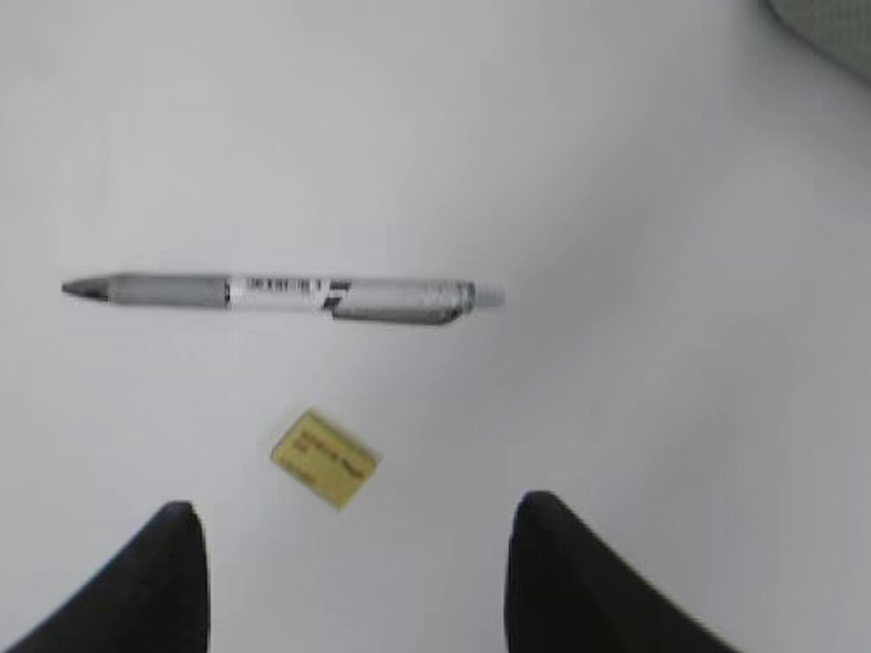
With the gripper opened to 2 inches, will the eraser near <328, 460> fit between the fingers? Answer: yes
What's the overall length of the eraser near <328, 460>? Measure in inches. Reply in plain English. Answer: End to end, the eraser near <328, 460> spans about 1.3 inches.
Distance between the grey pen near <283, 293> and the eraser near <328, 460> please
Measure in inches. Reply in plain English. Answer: The straight-line distance between the grey pen near <283, 293> and the eraser near <328, 460> is 2.4 inches.
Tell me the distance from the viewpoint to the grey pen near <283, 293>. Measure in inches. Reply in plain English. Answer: The photo places the grey pen near <283, 293> at a depth of 11.2 inches.
